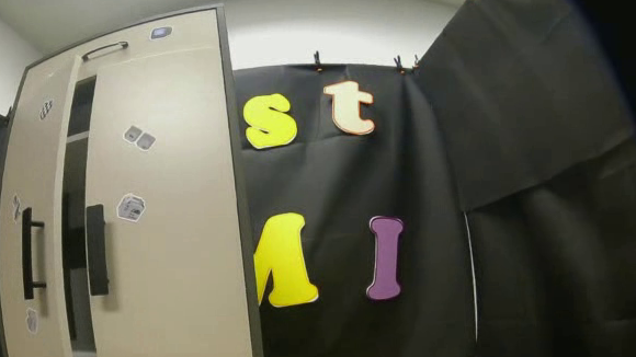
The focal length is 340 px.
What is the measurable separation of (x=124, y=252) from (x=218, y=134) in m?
0.237

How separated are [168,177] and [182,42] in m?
0.349

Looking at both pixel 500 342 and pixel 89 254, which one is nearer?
pixel 89 254

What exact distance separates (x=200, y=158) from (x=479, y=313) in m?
1.004

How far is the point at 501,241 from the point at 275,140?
2.540ft

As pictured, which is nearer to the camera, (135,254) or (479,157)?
(135,254)

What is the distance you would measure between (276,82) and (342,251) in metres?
0.679

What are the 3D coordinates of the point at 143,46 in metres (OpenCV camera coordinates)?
(-0.305, -0.342, 0.546)

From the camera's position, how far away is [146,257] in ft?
1.243

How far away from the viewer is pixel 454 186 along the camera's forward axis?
1073 mm

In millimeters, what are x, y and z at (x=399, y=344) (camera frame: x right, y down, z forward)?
(276, 535, 870)

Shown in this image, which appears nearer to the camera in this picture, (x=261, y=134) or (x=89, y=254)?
(x=89, y=254)

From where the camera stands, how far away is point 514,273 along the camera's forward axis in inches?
32.22

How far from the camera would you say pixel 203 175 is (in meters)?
0.445

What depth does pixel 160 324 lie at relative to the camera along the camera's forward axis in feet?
1.140

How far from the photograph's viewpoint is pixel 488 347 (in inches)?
33.37

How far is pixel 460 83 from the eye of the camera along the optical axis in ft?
3.248

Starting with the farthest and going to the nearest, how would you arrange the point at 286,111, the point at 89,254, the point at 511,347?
the point at 286,111
the point at 511,347
the point at 89,254

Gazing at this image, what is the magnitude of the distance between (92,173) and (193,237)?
19.6 cm

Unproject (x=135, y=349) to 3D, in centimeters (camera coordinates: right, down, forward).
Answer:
(-23.3, 24.1, 32.4)

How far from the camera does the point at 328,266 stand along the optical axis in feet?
3.002

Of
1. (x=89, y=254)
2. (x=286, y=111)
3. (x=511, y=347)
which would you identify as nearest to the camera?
(x=89, y=254)

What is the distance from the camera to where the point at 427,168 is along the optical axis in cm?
108.1
